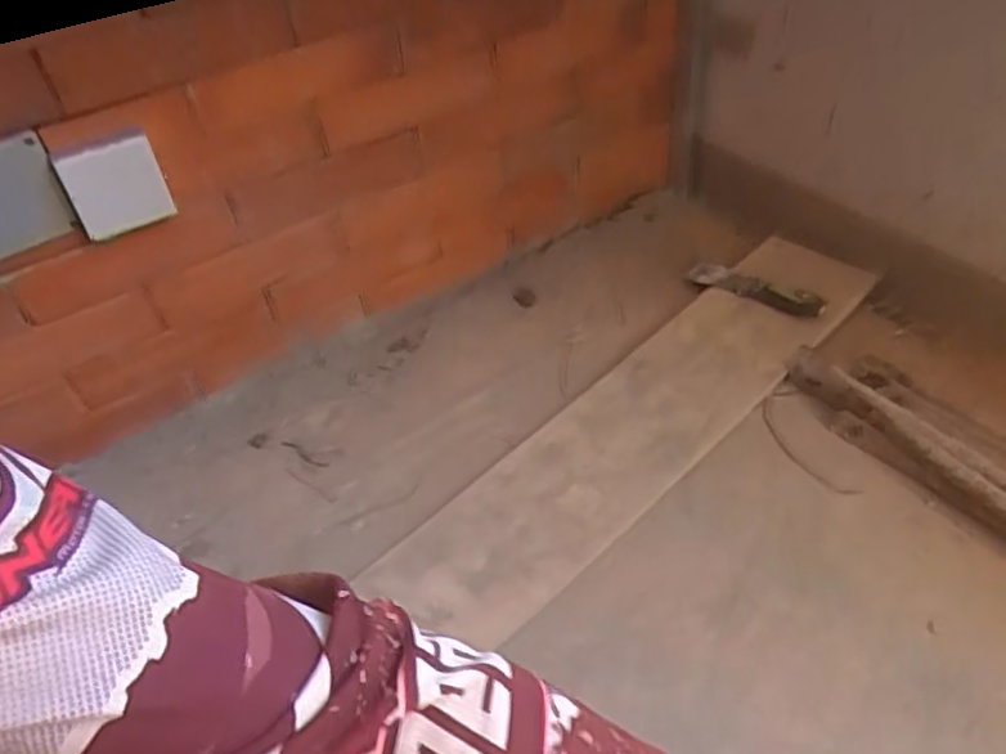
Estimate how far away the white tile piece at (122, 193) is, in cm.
74.1
